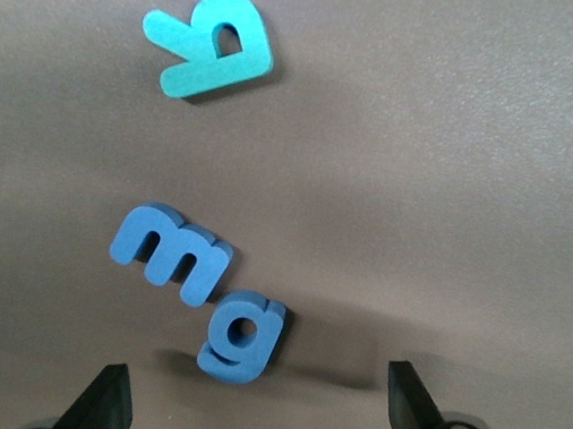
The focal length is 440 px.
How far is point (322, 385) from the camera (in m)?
0.160
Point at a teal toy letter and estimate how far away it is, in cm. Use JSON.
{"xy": [213, 45], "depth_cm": 12.7}
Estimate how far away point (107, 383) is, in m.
0.133
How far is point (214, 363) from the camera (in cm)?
15.2
